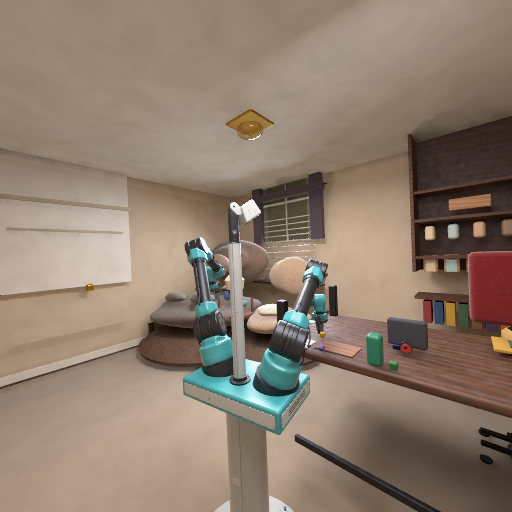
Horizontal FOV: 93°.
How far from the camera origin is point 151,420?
2.001 m

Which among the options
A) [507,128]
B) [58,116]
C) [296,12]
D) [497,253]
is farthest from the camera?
[507,128]

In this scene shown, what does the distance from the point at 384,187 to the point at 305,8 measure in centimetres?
258.5

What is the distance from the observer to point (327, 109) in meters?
2.120

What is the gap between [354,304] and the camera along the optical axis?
3626 millimetres

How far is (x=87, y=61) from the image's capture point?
150.3 centimetres

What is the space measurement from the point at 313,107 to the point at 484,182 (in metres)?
1.774

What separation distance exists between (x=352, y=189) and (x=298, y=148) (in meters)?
1.199

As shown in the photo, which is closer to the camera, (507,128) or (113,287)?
(507,128)

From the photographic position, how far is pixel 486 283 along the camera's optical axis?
5.592 feet

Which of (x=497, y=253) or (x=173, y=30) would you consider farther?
(x=497, y=253)

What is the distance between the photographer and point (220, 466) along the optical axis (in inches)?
60.57

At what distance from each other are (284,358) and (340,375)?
209.2 cm

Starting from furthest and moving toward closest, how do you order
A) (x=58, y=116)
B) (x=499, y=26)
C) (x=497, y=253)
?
1. (x=58, y=116)
2. (x=497, y=253)
3. (x=499, y=26)

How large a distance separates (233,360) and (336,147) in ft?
9.201

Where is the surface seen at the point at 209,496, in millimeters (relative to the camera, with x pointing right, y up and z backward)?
(-262, -1353, -1350)

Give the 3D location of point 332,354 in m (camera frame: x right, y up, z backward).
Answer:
(0.419, -0.539, -1.314)

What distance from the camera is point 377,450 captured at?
5.286 ft

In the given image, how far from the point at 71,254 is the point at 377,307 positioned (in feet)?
13.580

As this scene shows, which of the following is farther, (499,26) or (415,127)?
(415,127)

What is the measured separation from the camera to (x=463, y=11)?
4.205 ft

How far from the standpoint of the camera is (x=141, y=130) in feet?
7.677

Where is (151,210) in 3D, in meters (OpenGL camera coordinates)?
(-1.697, 0.739, -3.898)
